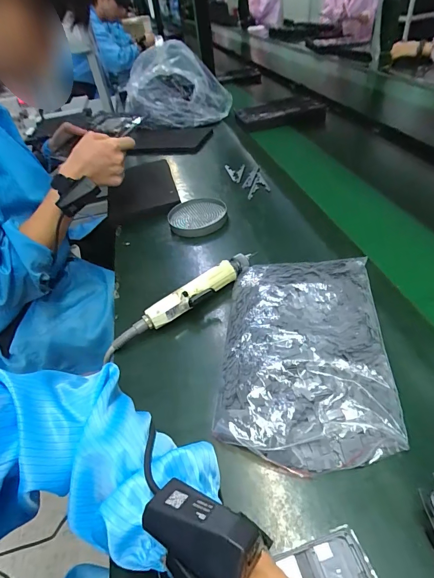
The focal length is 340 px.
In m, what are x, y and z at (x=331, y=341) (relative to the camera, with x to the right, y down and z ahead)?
(0.129, 0.060, 0.380)

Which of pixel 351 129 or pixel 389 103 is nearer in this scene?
pixel 351 129

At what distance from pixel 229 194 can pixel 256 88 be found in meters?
0.94

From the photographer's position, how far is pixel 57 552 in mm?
916

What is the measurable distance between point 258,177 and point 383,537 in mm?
675

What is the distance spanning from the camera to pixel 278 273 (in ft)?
1.58

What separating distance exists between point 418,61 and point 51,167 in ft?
5.27

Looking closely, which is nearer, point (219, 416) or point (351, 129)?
point (219, 416)

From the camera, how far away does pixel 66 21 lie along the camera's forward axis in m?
0.58

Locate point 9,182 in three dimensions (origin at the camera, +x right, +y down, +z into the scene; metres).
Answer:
(-0.350, -0.180, 0.571)

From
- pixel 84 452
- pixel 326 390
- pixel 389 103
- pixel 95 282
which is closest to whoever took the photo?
pixel 84 452

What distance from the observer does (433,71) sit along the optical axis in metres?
1.41

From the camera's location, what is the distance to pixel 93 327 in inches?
27.87

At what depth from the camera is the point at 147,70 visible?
3.759 feet

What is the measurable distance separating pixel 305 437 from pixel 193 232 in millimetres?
413

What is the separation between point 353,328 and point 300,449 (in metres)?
0.15

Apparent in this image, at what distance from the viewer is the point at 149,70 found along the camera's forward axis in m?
1.14

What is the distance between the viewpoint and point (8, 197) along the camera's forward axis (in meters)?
0.57

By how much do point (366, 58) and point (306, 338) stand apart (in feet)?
6.21

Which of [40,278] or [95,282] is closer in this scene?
[40,278]

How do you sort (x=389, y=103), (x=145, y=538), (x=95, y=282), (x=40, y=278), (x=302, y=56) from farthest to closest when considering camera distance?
(x=302, y=56) > (x=389, y=103) > (x=95, y=282) > (x=40, y=278) > (x=145, y=538)

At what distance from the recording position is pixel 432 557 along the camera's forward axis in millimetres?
264

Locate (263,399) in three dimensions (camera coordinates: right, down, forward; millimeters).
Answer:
(47, 114, 346)
